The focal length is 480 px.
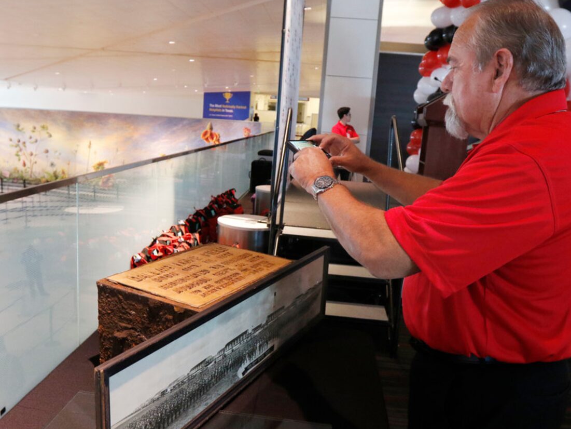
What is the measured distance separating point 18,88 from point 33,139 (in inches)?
306

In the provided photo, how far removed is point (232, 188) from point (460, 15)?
301cm

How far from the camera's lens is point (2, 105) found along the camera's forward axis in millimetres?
23434

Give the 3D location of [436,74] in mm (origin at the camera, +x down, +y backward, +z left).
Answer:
(-1605, -5584, -1730)

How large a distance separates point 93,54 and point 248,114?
8302 mm

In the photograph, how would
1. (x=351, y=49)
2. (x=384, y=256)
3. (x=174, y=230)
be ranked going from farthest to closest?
(x=351, y=49), (x=174, y=230), (x=384, y=256)

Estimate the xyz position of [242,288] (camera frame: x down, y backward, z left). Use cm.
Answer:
(16, -107, 10)

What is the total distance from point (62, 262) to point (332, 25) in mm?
6602

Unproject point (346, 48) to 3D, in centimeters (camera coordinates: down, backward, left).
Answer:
(-253, -743, -92)

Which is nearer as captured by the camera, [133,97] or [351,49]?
[351,49]

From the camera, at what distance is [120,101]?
2433 centimetres

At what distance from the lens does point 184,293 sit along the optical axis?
1.07 meters

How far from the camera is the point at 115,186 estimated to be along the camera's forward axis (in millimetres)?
2145

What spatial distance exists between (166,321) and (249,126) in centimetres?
1399

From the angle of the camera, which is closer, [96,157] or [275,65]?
[275,65]

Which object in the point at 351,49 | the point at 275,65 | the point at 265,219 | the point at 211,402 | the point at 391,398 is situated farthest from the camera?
the point at 275,65

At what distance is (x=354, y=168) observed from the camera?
1373mm

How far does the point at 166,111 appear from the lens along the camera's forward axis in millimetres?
22371

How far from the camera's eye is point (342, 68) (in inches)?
295

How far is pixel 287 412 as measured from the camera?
1021mm

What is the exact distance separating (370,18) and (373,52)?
19.8 inches

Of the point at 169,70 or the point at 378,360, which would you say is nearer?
the point at 378,360

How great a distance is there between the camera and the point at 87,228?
1899 millimetres
